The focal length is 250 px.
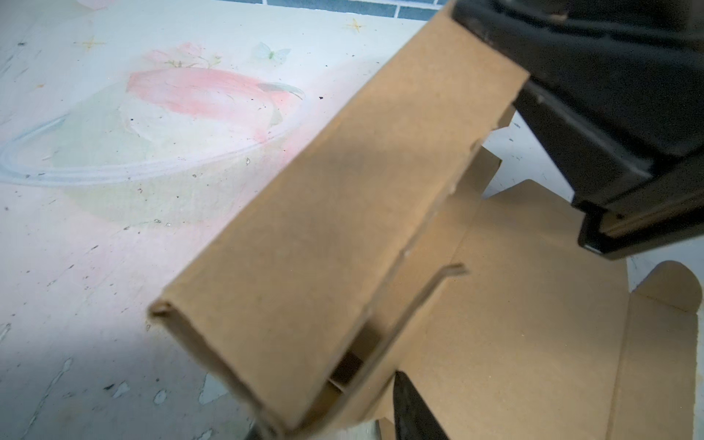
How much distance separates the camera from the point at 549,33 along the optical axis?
0.240ft

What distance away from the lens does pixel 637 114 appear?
6.6 cm

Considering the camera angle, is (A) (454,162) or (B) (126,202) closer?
(A) (454,162)

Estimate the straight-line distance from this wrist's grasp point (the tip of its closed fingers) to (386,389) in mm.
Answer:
58

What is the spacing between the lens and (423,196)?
61 mm

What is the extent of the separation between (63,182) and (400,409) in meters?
0.295

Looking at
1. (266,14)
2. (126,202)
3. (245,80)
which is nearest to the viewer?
(126,202)

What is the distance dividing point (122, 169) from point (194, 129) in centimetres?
7.0

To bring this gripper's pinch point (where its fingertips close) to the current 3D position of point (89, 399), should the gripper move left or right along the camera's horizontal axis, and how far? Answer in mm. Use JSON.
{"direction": "left", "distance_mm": 151}

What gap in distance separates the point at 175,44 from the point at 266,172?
21.8cm

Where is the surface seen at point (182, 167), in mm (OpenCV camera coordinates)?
(-146, -62, 225)

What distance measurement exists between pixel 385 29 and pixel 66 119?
410 mm

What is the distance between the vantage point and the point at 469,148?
6.8 cm

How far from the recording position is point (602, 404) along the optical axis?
0.174 meters

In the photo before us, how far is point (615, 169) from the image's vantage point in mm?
77

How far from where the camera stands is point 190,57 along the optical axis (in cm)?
29.3

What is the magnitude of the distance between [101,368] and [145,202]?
0.118 m

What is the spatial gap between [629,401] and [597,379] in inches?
0.86

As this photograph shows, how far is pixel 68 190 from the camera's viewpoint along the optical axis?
202 millimetres

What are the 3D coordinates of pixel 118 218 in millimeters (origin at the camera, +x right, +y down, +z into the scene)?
(-178, -17, 197)

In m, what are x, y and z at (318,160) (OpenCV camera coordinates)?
(-0.006, -0.019, 0.063)

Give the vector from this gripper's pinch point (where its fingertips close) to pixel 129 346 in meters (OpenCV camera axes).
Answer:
(-0.139, 0.013, 0.067)

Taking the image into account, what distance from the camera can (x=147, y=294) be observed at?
176mm

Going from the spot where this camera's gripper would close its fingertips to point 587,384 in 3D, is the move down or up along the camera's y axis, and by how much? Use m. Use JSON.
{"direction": "down", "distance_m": 0.046}

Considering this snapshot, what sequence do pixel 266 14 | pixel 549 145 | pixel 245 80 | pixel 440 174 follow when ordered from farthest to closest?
pixel 266 14
pixel 245 80
pixel 549 145
pixel 440 174

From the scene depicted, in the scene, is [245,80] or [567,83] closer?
[567,83]

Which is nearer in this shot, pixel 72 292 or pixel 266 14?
pixel 72 292
